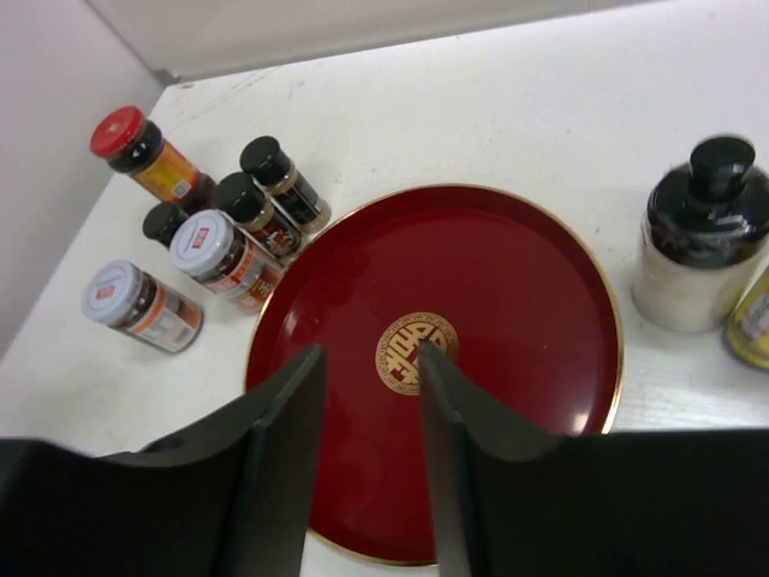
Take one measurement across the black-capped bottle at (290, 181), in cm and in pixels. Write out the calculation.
Actual span ≈ 3.5 cm
Endpoints: (273, 197), (300, 172)
Span in the image = √((300 − 273)² + (197 − 172)²) = 37 px
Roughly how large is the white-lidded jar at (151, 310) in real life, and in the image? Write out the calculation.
Actual span ≈ 10.7 cm
Endpoints: (92, 281), (197, 334)
Span in the image = √((197 − 92)² + (334 − 281)²) = 118 px
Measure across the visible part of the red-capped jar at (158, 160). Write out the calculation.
Actual span ≈ 5.5 cm
Endpoints: (138, 183), (172, 146)
Span in the image = √((172 − 138)² + (183 − 146)²) = 50 px
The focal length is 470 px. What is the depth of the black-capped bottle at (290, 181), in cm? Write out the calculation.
Distance from the camera = focal length × actual span ÷ span in the image = 470 × 3.5 ÷ 37 = 44.5 cm
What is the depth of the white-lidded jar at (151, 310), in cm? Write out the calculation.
Distance from the camera = focal length × actual span ÷ span in the image = 470 × 10.7 ÷ 118 = 42.6 cm
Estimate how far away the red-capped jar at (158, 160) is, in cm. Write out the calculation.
Distance from the camera = focal length × actual span ÷ span in the image = 470 × 5.5 ÷ 50 = 51.7 cm
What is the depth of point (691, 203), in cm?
23.4
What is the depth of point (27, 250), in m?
0.685
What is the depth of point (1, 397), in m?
0.574
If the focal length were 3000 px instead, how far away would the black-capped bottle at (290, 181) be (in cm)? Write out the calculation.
Distance from the camera = focal length × actual span ÷ span in the image = 3000 × 3.5 ÷ 37 = 283.8 cm
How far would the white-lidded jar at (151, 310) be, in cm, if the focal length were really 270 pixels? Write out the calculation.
Distance from the camera = focal length × actual span ÷ span in the image = 270 × 10.7 ÷ 118 = 24.5 cm
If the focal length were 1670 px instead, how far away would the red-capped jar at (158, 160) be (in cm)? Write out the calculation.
Distance from the camera = focal length × actual span ÷ span in the image = 1670 × 5.5 ÷ 50 = 183.7 cm
